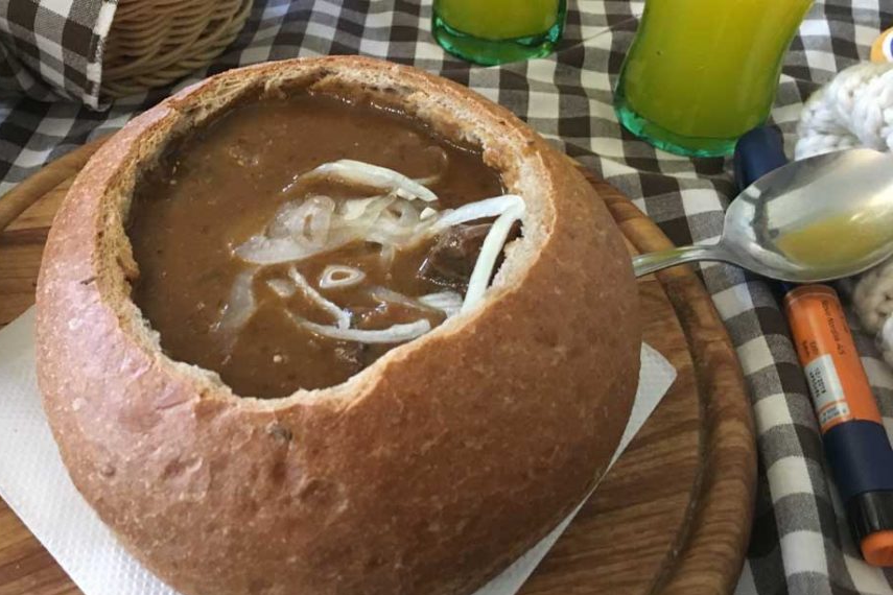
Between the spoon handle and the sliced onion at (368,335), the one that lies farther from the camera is the spoon handle.
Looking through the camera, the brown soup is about 41.8 cm away.
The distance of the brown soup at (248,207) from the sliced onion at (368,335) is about 6.1 cm.
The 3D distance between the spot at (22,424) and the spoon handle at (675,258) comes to 21.5 cm.
